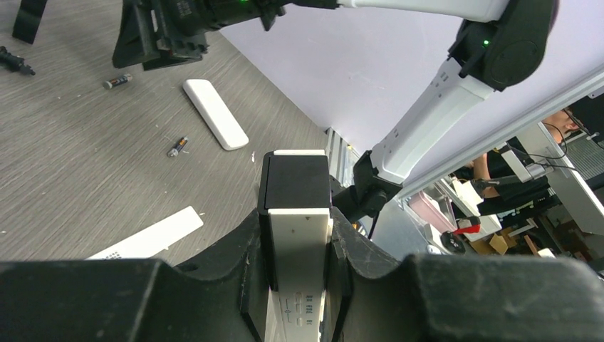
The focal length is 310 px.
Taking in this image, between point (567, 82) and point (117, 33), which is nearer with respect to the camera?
point (117, 33)

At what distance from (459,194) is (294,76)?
39.43 inches

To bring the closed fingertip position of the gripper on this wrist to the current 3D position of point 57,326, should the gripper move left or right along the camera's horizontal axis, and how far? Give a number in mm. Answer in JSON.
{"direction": "left", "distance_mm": 21}

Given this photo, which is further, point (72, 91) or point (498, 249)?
point (498, 249)

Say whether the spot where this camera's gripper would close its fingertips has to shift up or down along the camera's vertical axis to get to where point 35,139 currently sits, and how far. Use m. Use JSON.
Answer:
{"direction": "up", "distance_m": 0.050}

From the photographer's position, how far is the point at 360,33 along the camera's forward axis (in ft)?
2.250

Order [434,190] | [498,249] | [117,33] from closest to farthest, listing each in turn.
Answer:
[117,33]
[434,190]
[498,249]

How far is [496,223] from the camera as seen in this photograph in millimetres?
3765

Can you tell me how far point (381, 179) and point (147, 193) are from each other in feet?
1.117

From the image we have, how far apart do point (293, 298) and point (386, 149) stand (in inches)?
15.50

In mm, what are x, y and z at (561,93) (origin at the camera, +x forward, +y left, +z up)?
(695, -593, 178)

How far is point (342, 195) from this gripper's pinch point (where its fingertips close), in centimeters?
43.2

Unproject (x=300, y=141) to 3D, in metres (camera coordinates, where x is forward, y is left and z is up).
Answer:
(0.687, 0.002, 0.068)

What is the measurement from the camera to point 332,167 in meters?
0.725

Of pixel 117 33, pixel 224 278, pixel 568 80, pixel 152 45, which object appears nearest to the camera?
pixel 224 278

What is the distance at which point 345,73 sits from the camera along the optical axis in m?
0.740

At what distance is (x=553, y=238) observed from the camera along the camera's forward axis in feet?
12.903

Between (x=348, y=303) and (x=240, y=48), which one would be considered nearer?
(x=348, y=303)

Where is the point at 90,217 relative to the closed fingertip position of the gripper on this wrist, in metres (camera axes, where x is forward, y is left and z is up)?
(0.145, 0.202, -0.026)

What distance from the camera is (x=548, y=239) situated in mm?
3947

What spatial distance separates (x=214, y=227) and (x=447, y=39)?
633 mm

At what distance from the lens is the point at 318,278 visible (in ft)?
0.388

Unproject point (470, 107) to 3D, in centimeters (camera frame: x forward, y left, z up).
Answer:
(40.8, -22.5, 8.5)

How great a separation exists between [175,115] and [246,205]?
168 millimetres

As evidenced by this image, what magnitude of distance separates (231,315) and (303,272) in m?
0.057

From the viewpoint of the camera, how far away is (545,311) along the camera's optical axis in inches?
1.22

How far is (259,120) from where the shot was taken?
0.612 m
